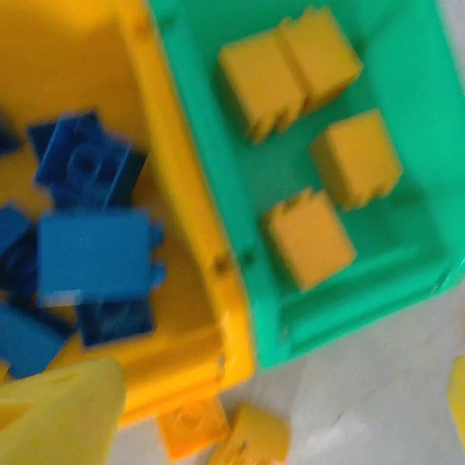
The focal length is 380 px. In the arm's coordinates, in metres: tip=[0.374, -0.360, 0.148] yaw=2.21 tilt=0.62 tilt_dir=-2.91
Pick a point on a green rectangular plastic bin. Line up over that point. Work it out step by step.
Green rectangular plastic bin: pixel (457, 126)
Spot straight below the gripper: (244, 339)
Gap right in the image: about 0.092 m
Gap up in the image: about 0.089 m
Image right, in the arm's axes = (cos(yaw), sin(yaw)) = (cos(2.21), sin(2.21)) = (-0.597, 0.803)
Image up, in the arm's axes = (-sin(yaw), cos(yaw)) = (-0.803, -0.597)
Move = gap right * image right + gap up * image up = 0.092 * (-0.597, 0.803) + 0.089 * (-0.803, -0.597) = (-0.126, 0.021) m
Goal = tip + move = (0.374, -0.360) + (-0.126, 0.021) = (0.248, -0.339) m
Length of the move = sqrt((-0.126)^2 + 0.021^2) = 0.128 m
Already lined up (within 0.02 m)? 0.128 >= 0.02, so no
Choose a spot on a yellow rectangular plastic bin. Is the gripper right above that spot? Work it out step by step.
Yellow rectangular plastic bin: pixel (196, 223)
Spot straight below the gripper: (244, 339)
Gap right in the image: about -0.019 m
Gap up in the image: about 0.043 m
Image right, in the arm's axes = (cos(yaw), sin(yaw)) = (cos(2.21), sin(2.21)) = (-0.597, 0.803)
Image up, in the arm's axes = (-sin(yaw), cos(yaw)) = (-0.803, -0.597)
Move = gap right * image right + gap up * image up = -0.019 * (-0.597, 0.803) + 0.043 * (-0.803, -0.597) = (-0.023, -0.041) m
Goal = tip + move = (0.374, -0.360) + (-0.023, -0.041) = (0.351, -0.401) m
Length of the move = sqrt((-0.023)^2 + (-0.041)^2) = 0.047 m
Lined up (within 0.02 m)? 0.047 >= 0.02, so no
